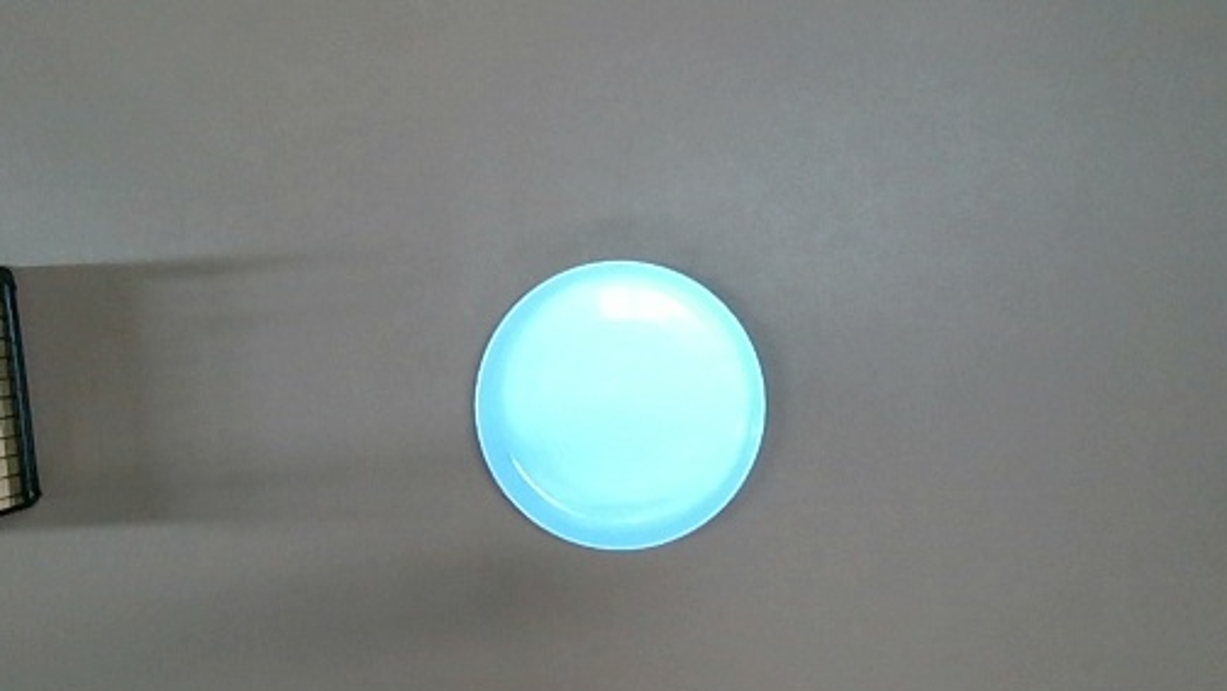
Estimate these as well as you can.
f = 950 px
Determine the physical width of the plate. Answer: 188 mm.
How far from the camera would you say the plate is? Answer: 616 mm.
